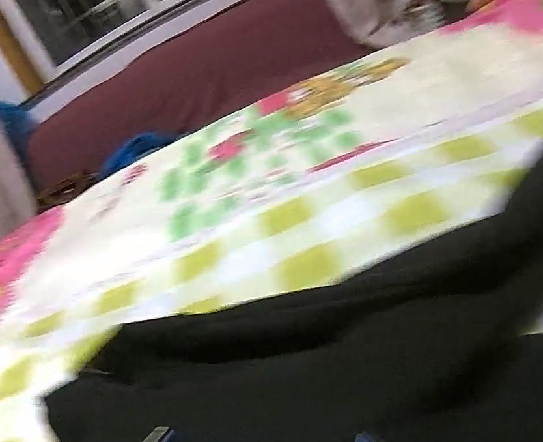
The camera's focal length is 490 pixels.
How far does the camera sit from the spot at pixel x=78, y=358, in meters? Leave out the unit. 0.43
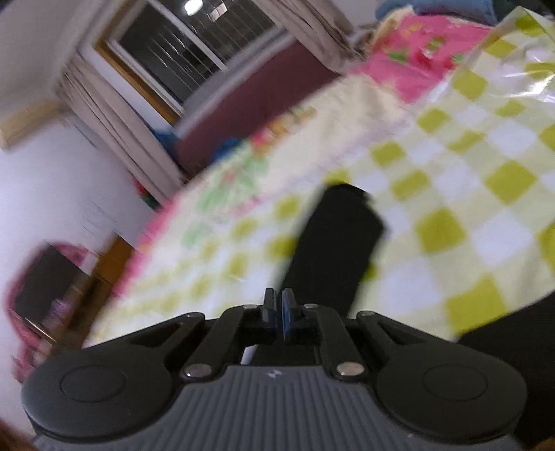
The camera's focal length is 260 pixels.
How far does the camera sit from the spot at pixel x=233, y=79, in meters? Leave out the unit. 1.89
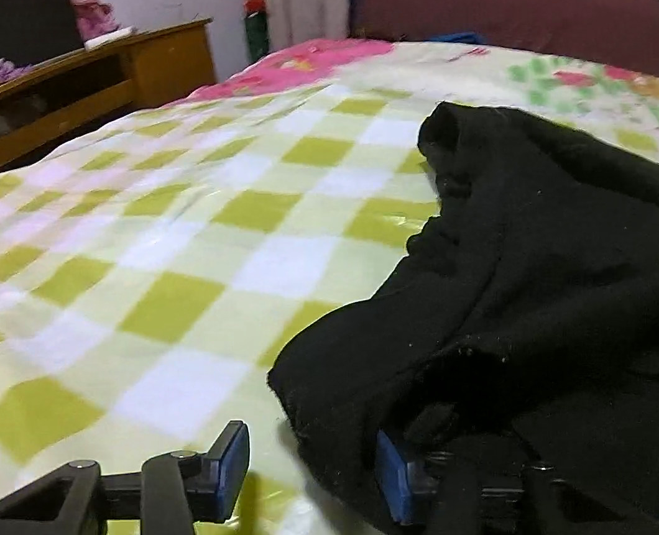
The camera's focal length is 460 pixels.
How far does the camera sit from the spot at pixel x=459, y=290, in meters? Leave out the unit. 0.19
